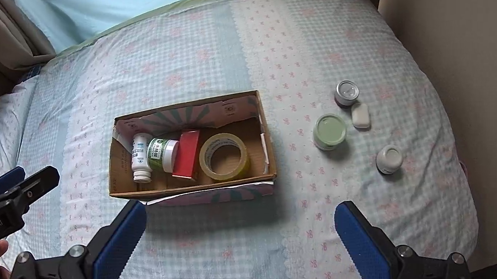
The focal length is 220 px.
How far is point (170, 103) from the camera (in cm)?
53.8
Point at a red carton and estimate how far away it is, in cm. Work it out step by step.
Pixel: (186, 155)
Opposite edges: (182, 177), (192, 130)
Span in pixels = √((192 − 182)² + (177 − 130)²) = 48 px
Real span ≈ 10.0 cm
Depth = focal length × real span ÷ span in pixels = 220 × 10.0 ÷ 48 = 45.8 cm
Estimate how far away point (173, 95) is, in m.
0.546
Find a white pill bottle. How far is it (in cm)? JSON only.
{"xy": [140, 158], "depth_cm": 43.8}
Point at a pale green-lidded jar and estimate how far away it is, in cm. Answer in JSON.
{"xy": [329, 131], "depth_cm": 41.8}
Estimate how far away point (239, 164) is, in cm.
41.5
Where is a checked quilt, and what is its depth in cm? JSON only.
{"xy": [238, 255], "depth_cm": 38.1}
